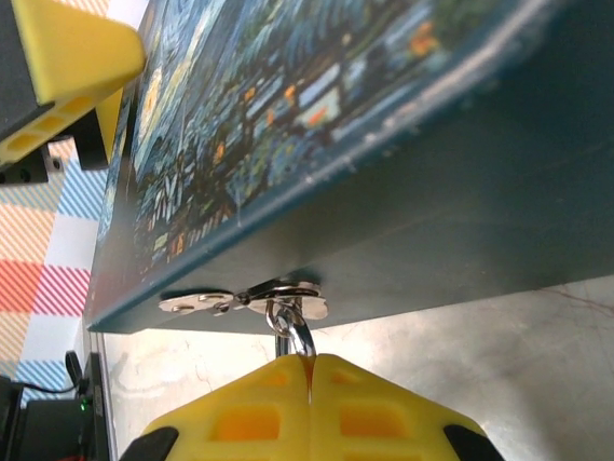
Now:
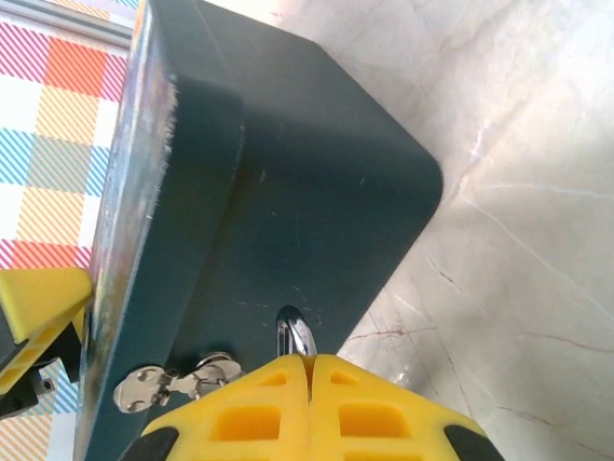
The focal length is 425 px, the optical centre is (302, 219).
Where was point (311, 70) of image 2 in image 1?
out of view
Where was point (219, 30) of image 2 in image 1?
out of view
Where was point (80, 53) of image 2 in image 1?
out of view
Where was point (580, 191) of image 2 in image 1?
out of view
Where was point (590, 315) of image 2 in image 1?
out of view
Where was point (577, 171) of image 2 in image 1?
out of view
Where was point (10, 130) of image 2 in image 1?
out of view
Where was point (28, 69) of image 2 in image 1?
out of view
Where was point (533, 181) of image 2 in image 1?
out of view
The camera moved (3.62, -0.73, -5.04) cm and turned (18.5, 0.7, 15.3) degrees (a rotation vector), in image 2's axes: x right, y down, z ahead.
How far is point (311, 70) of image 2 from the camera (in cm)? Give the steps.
In image 1: out of view, so can't triangulate
Depth ~ 14.4 cm
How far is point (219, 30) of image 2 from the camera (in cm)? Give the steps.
In image 1: out of view, so can't triangulate
Depth ~ 13.5 cm
